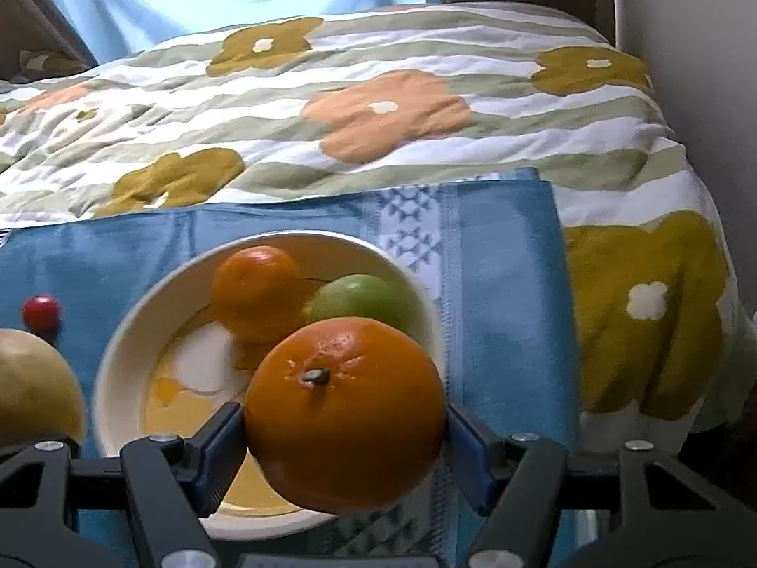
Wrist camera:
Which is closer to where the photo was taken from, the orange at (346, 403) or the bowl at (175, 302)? The closer one is the orange.
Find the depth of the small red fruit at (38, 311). Close to 36 cm.
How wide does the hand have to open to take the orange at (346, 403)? Just about 5 cm.
